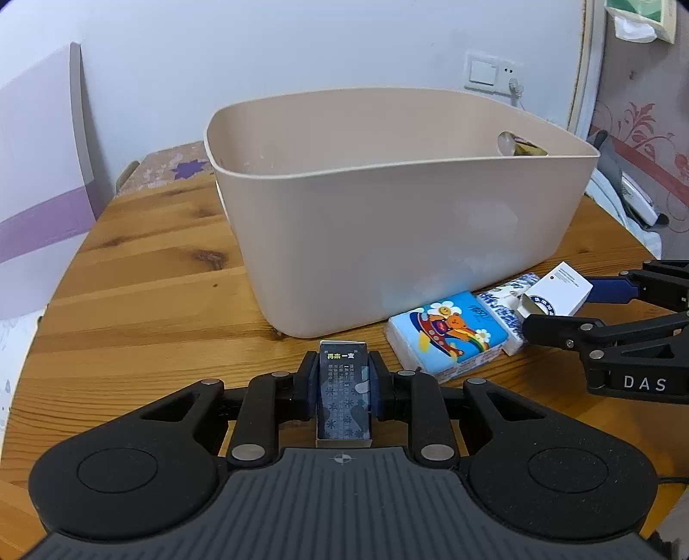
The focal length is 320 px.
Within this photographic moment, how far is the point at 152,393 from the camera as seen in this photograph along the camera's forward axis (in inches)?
6.72

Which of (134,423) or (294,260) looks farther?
(294,260)

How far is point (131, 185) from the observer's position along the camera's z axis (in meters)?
0.410

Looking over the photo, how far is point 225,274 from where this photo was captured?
25.4 centimetres

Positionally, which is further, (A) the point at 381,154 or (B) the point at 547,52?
(B) the point at 547,52

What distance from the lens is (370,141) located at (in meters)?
0.319

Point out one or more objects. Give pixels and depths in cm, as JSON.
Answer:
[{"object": "wooden bench", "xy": [142, 280], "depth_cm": 24.9}, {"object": "dark patterned box", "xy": [343, 401], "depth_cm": 11.7}]

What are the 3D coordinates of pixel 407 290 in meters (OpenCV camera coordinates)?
(0.038, 0.005, 0.187)

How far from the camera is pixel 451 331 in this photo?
7.14 inches

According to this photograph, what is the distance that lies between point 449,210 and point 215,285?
0.185m

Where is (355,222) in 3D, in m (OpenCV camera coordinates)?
(0.005, -0.026, 0.137)

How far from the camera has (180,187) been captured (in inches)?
15.09

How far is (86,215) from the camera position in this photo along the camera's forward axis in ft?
1.483

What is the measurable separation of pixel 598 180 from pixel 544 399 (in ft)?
1.624

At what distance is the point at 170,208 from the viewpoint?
1.123 feet

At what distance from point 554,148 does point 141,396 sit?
1.300 ft

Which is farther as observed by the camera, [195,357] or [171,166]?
[171,166]

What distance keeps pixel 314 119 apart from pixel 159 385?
26.5cm
